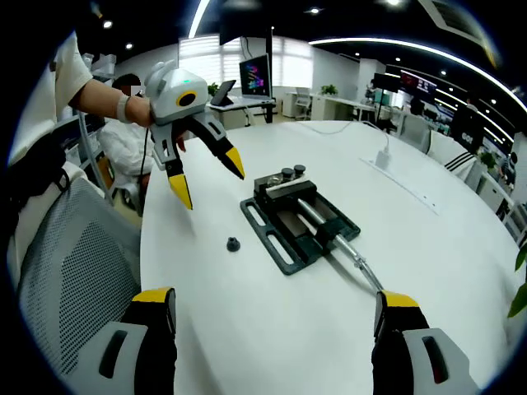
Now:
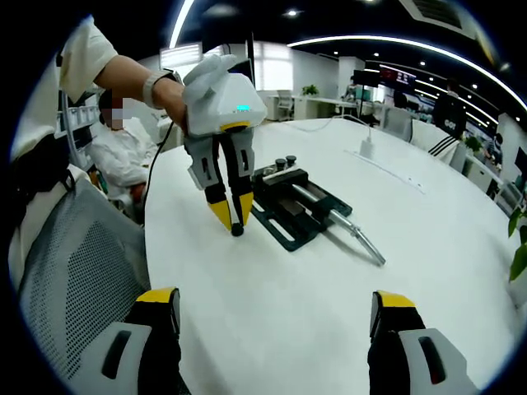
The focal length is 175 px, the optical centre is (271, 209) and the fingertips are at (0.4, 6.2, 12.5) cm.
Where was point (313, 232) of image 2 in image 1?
[314, 256]
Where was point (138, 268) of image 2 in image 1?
[135, 271]
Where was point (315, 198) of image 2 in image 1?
[321, 219]
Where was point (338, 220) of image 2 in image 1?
[342, 247]
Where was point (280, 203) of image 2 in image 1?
[282, 220]
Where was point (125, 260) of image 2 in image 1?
[122, 262]
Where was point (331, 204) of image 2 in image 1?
[337, 228]
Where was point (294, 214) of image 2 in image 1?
[295, 235]
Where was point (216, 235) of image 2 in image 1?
[212, 248]
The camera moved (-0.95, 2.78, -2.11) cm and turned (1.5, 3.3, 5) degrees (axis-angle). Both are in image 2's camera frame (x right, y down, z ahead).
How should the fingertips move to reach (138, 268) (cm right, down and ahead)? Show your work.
Same point in image 1: (135, 271)
Lens distortion: too large to triangulate
Depth by eye ≈ 20.2 cm
Right of the camera ≈ -20.6 cm
Down from the camera ≈ 9.2 cm
Offset = (right, down, depth) - fingertips = (-20.6, 9.2, 20.2) - (0.4, 6.2, 12.5) = (-21.0, 3.0, 7.7) cm
Between the fingers? no
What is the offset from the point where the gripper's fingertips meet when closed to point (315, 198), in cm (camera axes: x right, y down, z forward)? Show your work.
Same point in image 1: (321, 219)
Lens distortion: small
Corrected for the turn = (321, 219) rotated by (-1.5, -3.3, -5) degrees = (311, 220)
Shift in y = 220 - 198 = 22 px
Pixels from centre = 220 - 209 = 11 px
Depth = (focal length · move down - pixels from centre · move ahead) / shift = (175 · 2.78 - 11 · (-2.11)) / 22 = (486.5 - (-23.21)) / 22 = 509.71 / 22 = 23.2 cm
Right of the camera ≈ 6.0 cm
Down from the camera ≈ -1.4 cm
Offset = (right, down, depth) - fingertips = (6.0, -1.4, 23.2) - (0.4, 6.2, 12.5) = (5.6, -7.6, 10.7) cm
Between the fingers? no
